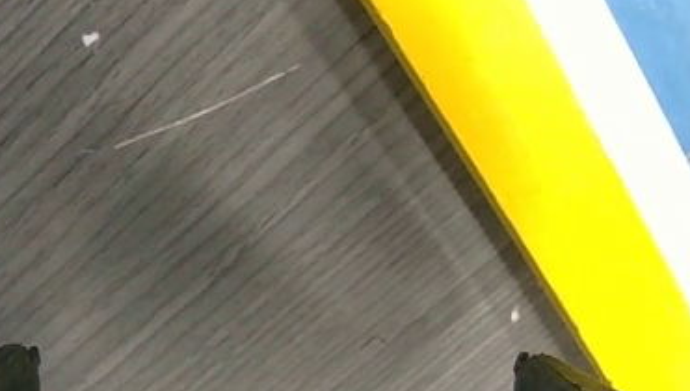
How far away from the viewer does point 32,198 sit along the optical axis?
0.147m

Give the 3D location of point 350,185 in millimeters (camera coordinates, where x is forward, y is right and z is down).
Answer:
(158, 1, -2)

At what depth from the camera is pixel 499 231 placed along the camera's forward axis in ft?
0.547

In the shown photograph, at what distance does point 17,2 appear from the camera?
0.137 m

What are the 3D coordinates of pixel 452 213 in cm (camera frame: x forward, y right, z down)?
(16.3, 2.1, 0.4)

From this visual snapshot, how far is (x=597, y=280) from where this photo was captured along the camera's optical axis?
16.0cm

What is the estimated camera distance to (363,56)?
15.0 centimetres

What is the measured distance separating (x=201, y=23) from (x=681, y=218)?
0.098 m

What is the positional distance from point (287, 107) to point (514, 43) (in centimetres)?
4.2

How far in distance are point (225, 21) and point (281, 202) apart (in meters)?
0.035

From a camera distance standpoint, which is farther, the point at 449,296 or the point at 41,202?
the point at 449,296

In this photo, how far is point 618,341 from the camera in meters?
0.165

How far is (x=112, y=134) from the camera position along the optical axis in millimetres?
146

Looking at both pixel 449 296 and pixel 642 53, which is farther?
pixel 449 296

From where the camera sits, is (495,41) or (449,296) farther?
(449,296)

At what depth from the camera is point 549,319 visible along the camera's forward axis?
0.176 m

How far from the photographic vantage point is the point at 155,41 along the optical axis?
0.469 feet

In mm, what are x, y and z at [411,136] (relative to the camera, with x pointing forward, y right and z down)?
(157, 13, -11)

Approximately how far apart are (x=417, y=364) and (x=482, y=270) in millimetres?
25

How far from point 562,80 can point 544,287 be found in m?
0.041
